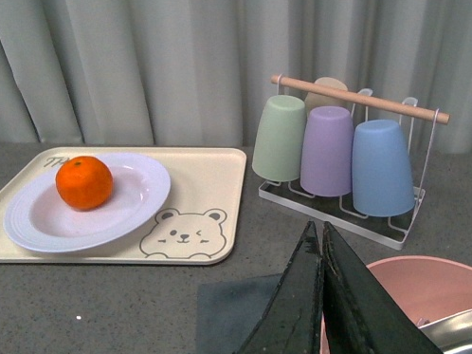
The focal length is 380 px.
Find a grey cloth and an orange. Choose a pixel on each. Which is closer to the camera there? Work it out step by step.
Grey cloth: at (232, 307), depth ~ 41.3 cm
Orange: at (84, 179), depth ~ 54.1 cm
Comparison: 41.3 < 54.1
Answer: grey cloth
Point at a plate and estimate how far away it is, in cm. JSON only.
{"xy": [41, 222], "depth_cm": 52.5}
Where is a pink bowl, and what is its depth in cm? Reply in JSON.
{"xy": [432, 288], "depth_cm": 35.8}
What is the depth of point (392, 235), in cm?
51.1
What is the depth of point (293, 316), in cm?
6.6
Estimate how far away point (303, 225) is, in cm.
54.0
